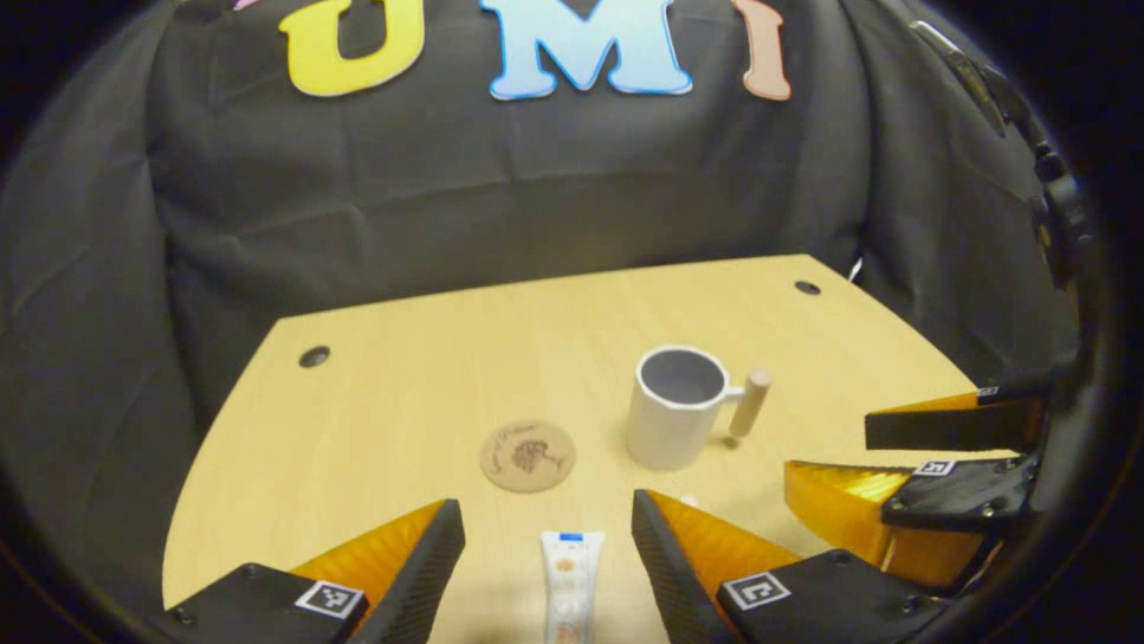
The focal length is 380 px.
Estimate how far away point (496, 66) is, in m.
0.612
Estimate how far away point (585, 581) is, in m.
0.253
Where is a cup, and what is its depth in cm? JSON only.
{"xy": [684, 390], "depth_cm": 37.9}
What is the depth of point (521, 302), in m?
0.700
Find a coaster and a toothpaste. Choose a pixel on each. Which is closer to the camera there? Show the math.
Coaster: at (531, 449), depth ≈ 40.1 cm
Toothpaste: at (573, 549), depth ≈ 28.0 cm
Compare the depths: 28.0 < 40.1
Closer to the camera: toothpaste
